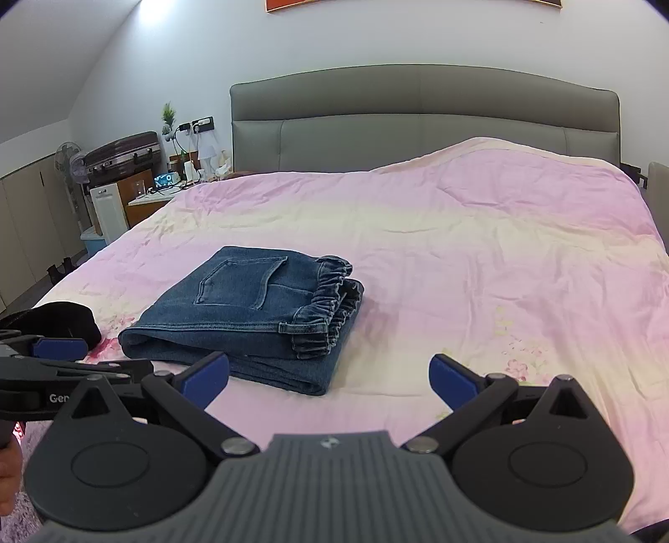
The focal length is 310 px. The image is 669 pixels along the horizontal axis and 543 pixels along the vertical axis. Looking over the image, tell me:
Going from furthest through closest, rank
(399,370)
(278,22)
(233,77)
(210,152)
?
(210,152) > (233,77) > (278,22) > (399,370)

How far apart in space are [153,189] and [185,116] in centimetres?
49.1

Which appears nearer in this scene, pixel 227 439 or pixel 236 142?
pixel 227 439

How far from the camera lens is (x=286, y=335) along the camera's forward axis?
0.337m

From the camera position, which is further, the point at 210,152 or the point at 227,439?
the point at 210,152

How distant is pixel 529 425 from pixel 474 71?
1.356 m

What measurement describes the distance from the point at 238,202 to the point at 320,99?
668 mm

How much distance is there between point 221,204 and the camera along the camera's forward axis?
0.915 meters

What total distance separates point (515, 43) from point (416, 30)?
17.80 inches

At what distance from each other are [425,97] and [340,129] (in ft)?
1.260

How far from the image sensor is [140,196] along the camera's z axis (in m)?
1.503

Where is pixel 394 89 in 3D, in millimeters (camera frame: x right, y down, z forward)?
(242, -788, 1088)

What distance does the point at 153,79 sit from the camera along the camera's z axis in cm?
144.6

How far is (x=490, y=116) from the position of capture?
994mm

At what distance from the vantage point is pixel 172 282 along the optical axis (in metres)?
0.565

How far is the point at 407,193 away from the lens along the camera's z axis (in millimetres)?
851

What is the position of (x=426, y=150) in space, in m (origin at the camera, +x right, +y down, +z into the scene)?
(0.354, -0.505, 1.090)

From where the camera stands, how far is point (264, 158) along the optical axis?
52.85 inches

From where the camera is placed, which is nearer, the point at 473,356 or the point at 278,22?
the point at 473,356

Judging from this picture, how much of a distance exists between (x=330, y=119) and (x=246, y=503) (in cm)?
137.9

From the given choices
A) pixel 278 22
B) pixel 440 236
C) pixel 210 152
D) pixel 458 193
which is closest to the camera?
pixel 440 236

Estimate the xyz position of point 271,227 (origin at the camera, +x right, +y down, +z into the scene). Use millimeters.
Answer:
(-162, -134, 759)

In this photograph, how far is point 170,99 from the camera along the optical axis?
4.926 feet
